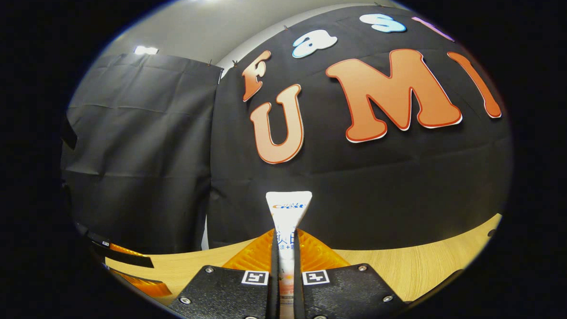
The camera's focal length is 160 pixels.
What's the camera's distance to point (393, 112)?
A. 29.7 cm
B. 18.8 cm
A
I want to know how far point (281, 81) is from the camera.
A. 35.8 cm
B. 59.9 cm
B
Please determine how far apart point (247, 176) and point (206, 108) are.
A. 17.8 cm
B. 33.6 cm
C. 63.7 cm
C
How far into the scene is point (280, 204), counting from the camera?
A. 3.4 cm
B. 5.8 cm
C. 16.2 cm
D. 9.7 cm
C
